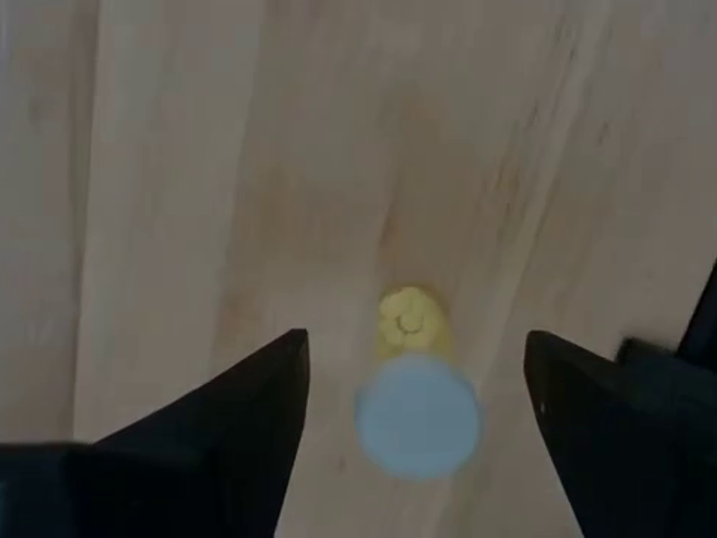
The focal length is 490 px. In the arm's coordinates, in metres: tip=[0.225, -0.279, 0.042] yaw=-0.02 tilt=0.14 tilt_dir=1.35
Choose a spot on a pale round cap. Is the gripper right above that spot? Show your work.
Pale round cap: pixel (414, 411)
Where the gripper would land: (425, 358)
Offset right in the picture ≈ -0.003 m
Offset up in the picture ≈ -0.006 m
Picture right, in the arm's axes = (cos(yaw), sin(yaw)) = (cos(-0.02), sin(-0.02)) = (1.000, -0.020)
Picture up, in the arm's axes = (-sin(yaw), cos(yaw)) = (0.020, 1.000)
Move = offset right × picture right + offset up × picture up = -0.003 × (1.000, -0.020) + (-0.006) × (0.020, 1.000) = (-0.003, -0.006) m
Goal = tip + move = (0.225, -0.279) + (-0.003, -0.006) = (0.222, -0.285) m
Distance to move = √((-0.003)² + (-0.006)²) = 0.007 m
Lined up (within 0.02 m)? 0.007 < 0.02, so yes
